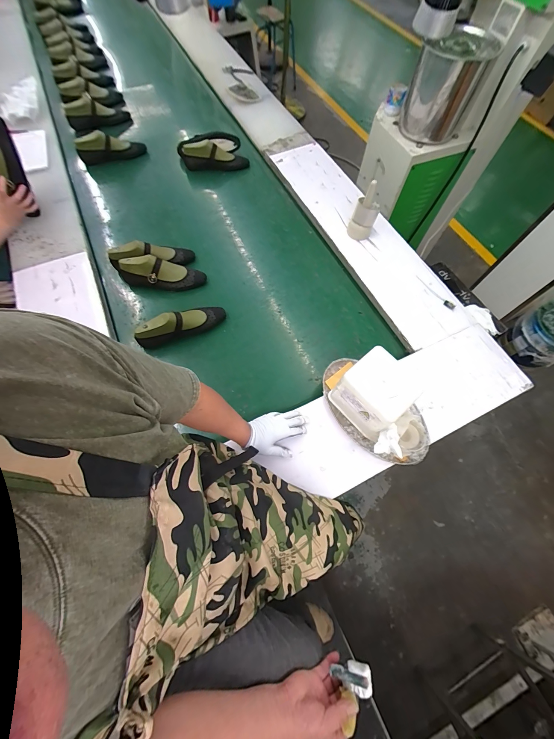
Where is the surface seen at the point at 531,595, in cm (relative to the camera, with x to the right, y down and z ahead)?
(113.1, 100.2, 121.4)

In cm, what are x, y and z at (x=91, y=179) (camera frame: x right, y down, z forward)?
(-89.6, -91.5, 131.8)

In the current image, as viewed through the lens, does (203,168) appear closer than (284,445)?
No

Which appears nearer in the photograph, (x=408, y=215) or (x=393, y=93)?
(x=393, y=93)

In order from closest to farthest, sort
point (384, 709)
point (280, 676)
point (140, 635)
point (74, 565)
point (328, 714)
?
point (74, 565) < point (140, 635) < point (328, 714) < point (280, 676) < point (384, 709)

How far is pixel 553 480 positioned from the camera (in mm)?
1404

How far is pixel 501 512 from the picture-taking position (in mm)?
1359

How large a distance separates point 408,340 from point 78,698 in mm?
948

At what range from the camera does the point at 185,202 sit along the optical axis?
126.6cm

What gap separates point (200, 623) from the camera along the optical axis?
311 mm

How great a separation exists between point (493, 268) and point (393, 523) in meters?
1.51

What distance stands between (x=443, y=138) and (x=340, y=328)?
96.1 cm

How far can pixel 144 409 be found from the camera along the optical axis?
0.28 meters

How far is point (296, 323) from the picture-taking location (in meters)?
0.95

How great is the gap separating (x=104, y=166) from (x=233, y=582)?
1.88 meters

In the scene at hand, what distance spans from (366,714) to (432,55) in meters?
2.17

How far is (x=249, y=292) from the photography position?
1.00 metres

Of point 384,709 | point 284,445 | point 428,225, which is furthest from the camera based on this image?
point 428,225

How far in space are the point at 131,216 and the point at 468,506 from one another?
2.09 meters

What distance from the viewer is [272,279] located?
3.436 ft

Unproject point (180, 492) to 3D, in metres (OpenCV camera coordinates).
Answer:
(-0.102, 0.130, 0.288)

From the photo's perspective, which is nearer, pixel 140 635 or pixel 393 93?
pixel 140 635

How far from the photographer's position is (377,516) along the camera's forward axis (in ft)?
4.42
